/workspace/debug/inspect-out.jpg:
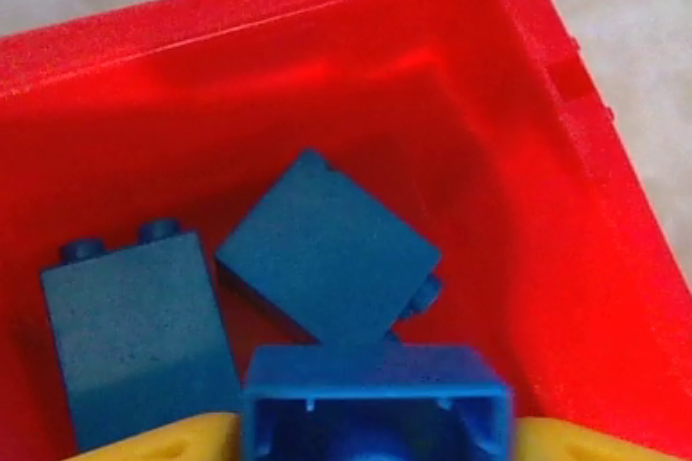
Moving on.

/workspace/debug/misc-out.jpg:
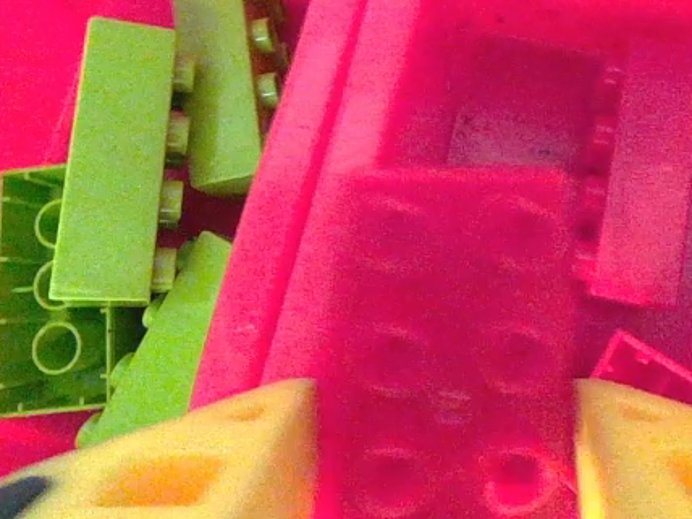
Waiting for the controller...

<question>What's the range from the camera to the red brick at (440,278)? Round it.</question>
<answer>9 centimeters</answer>
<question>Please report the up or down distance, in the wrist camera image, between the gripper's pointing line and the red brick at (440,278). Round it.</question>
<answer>up by 2 centimeters</answer>
